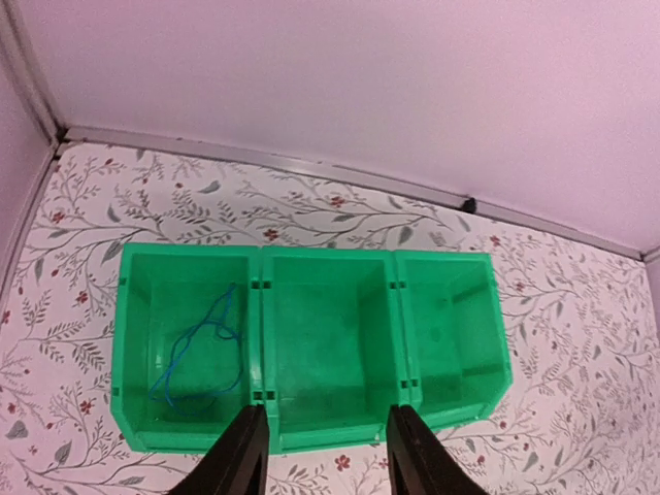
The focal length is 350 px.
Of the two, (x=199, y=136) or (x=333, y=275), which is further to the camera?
(x=199, y=136)

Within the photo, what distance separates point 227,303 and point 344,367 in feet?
0.448

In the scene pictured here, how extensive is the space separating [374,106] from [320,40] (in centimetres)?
10.1

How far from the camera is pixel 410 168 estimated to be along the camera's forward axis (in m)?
0.460

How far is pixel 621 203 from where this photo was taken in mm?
461

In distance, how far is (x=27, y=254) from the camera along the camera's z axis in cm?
30.3

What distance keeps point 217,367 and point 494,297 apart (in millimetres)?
290

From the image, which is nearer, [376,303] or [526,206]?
[376,303]

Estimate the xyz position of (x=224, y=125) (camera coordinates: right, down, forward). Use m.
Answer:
(-0.126, -0.144, 0.403)

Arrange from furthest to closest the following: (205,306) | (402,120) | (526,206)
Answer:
(526,206)
(402,120)
(205,306)

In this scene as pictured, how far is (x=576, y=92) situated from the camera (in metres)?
0.293

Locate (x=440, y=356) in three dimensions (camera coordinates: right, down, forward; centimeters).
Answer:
(13.1, 13.0, 37.6)

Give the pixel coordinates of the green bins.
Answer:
[328, 439]

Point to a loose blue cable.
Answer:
(202, 345)

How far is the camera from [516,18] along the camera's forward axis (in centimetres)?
23.8

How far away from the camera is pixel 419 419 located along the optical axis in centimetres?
8.1

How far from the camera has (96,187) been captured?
0.357 m

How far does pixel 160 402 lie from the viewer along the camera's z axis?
28.9 cm
